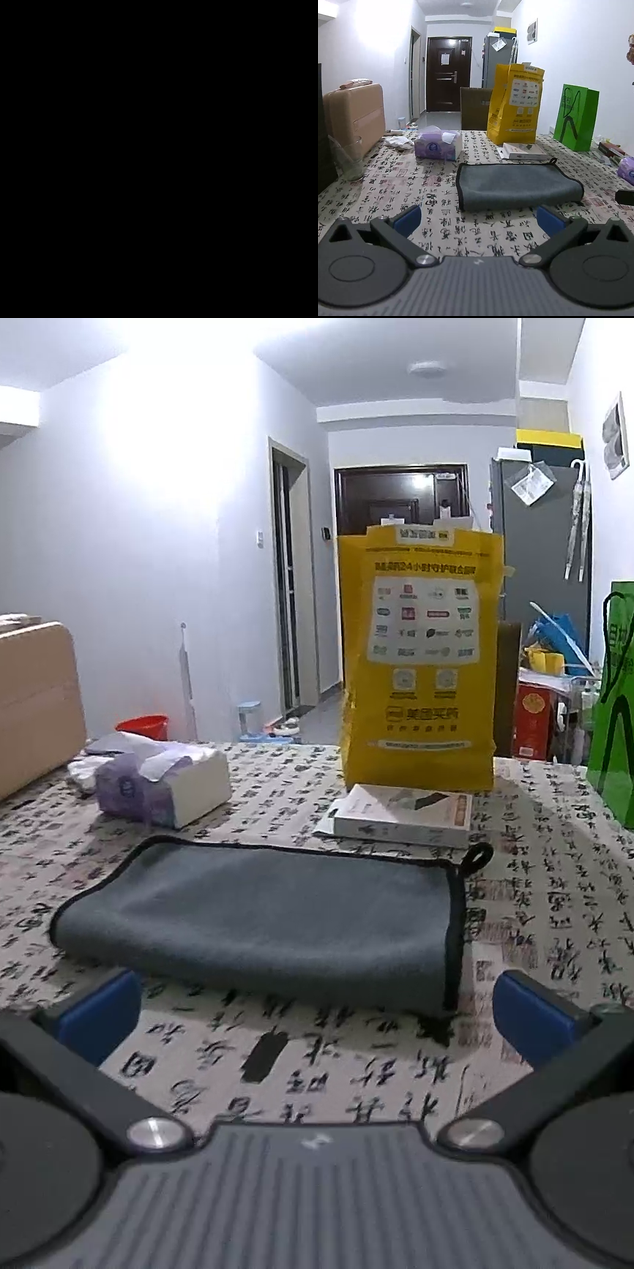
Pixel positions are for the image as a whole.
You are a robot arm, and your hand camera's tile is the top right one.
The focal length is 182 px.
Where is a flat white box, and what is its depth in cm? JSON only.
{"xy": [523, 151], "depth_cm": 57.9}
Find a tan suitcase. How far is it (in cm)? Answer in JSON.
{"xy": [356, 114], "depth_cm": 43.4}
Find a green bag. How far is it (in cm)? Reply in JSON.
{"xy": [576, 119], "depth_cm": 65.6}
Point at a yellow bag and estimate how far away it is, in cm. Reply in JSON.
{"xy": [515, 114], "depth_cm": 61.6}
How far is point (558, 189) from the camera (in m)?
0.380
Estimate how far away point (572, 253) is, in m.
0.058
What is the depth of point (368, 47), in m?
1.884
